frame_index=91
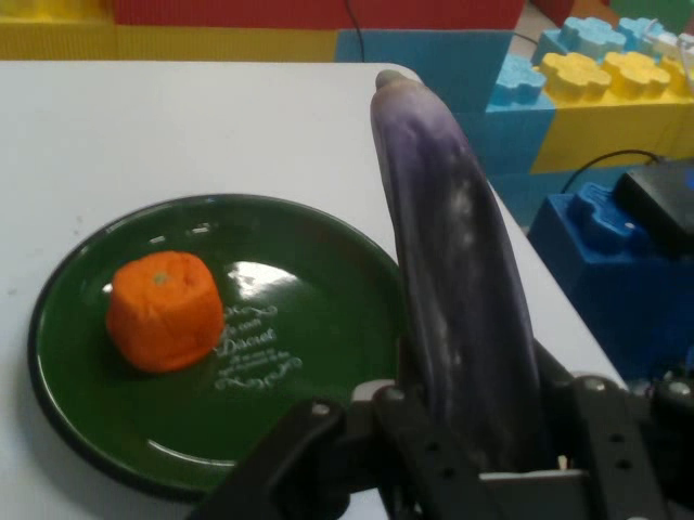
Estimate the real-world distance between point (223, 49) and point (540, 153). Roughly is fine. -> approximately 67cm
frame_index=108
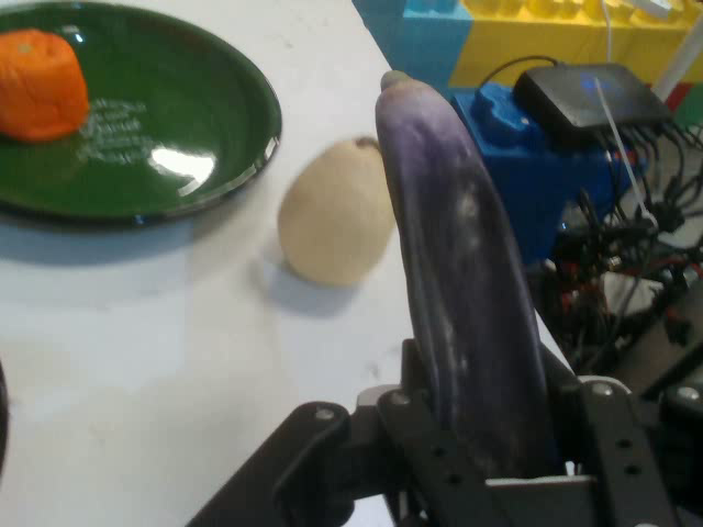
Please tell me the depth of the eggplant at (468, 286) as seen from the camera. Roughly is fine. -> approximately 16cm
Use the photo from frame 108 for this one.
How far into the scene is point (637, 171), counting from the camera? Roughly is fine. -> approximately 103cm
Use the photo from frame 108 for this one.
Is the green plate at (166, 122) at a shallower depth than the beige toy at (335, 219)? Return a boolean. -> false
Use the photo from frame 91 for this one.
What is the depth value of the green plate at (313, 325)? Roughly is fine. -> approximately 42cm
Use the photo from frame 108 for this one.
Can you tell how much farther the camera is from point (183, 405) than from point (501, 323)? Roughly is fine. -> approximately 17cm
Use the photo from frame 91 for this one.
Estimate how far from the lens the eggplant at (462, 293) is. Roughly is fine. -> approximately 16cm
